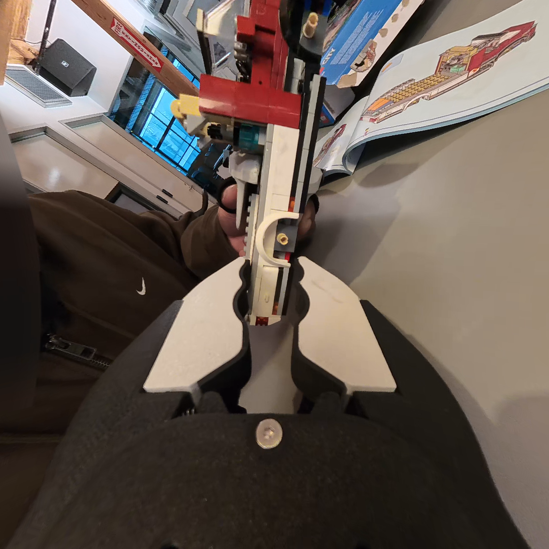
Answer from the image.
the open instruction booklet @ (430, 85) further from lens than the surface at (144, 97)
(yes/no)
no
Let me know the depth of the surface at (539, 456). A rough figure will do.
I'd estimate 3 inches.
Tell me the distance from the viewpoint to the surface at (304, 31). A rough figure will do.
It's roughly 4 inches from the lens.
